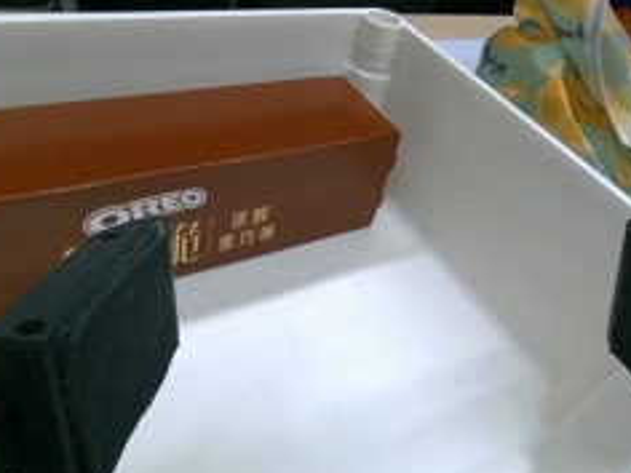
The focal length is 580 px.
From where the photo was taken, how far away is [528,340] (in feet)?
0.743

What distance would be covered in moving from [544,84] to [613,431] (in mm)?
137

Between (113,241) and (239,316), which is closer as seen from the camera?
(113,241)

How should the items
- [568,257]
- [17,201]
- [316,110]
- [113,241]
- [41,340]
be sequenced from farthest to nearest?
[316,110]
[568,257]
[17,201]
[113,241]
[41,340]

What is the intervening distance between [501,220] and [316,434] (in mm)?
110

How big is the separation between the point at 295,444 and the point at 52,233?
103 millimetres

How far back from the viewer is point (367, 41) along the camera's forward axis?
0.865 feet

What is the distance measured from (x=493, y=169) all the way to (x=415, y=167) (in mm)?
47

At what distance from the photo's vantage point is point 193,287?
9.08 inches

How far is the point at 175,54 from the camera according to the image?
22.9 cm

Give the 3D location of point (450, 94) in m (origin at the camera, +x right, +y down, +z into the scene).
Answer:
(0.057, -0.060, 0.242)

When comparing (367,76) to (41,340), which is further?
(367,76)

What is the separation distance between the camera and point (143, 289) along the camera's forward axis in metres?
0.088

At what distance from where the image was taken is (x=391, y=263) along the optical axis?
258 millimetres

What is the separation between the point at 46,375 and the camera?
0.068 meters

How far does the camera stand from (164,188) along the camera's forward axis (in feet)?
0.650

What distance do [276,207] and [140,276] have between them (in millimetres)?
146

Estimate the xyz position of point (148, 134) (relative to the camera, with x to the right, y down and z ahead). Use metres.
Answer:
(-0.058, -0.035, 0.208)

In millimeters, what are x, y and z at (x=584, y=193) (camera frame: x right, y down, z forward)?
(94, -15, 196)

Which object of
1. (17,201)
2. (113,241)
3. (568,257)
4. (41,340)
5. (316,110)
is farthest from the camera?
(316,110)

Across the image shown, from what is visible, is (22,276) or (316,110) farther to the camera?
(316,110)

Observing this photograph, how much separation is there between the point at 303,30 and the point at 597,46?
12.1 centimetres

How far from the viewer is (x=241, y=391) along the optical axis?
0.201 metres
